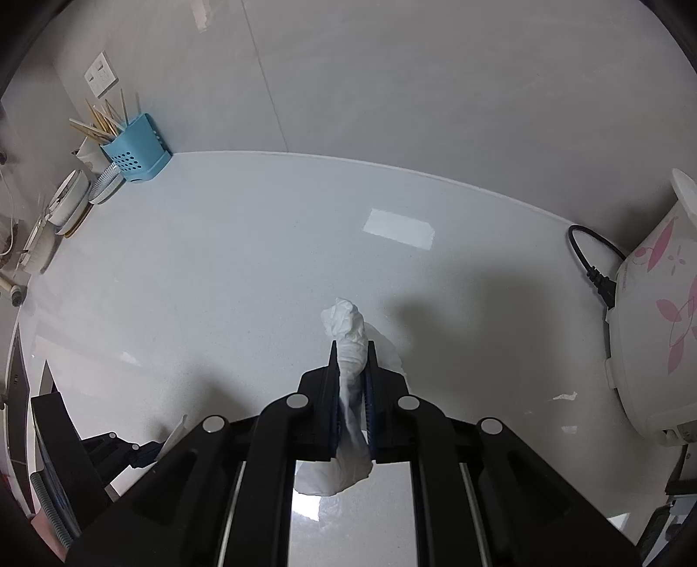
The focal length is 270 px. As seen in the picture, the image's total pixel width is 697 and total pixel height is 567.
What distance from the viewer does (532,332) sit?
207 mm

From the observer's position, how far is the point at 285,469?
5.0cm

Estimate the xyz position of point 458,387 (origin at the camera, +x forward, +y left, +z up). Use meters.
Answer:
(0.197, -0.084, -0.084)

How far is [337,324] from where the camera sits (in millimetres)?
118

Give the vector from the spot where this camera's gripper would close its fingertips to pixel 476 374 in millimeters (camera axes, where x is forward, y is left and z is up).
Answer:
(70, -100, -38)

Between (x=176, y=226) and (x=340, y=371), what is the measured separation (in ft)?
1.168

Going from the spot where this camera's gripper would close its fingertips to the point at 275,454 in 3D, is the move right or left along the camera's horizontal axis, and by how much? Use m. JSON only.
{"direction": "left", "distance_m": 0.020}

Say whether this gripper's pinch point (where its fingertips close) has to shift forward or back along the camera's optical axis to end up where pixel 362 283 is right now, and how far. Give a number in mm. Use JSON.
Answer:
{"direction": "forward", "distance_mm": 119}

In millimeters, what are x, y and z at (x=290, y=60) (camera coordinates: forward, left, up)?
(213, 71, 246)

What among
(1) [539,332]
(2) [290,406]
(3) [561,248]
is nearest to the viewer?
(2) [290,406]

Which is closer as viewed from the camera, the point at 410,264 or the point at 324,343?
the point at 324,343

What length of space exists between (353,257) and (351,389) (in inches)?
6.94

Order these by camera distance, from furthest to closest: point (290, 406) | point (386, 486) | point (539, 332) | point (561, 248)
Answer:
point (561, 248), point (539, 332), point (386, 486), point (290, 406)

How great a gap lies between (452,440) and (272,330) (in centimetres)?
20.4

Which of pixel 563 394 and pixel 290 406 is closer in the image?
pixel 290 406

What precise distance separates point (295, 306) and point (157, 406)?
196 mm

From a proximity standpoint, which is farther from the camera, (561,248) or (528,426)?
(561,248)

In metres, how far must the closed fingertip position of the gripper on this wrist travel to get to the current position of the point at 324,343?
0.102

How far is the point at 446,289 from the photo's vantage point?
0.237 m

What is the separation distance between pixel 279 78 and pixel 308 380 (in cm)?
32.3

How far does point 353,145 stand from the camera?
1.007 ft

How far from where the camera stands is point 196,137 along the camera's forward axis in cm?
37.5

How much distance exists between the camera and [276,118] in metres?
0.300

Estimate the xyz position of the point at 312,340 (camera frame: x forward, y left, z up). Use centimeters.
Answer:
(22.9, 3.7, -4.9)

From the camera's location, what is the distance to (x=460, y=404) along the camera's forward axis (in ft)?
0.623

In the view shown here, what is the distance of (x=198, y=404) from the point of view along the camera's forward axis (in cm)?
20.8

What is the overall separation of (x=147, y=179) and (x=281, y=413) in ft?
1.950
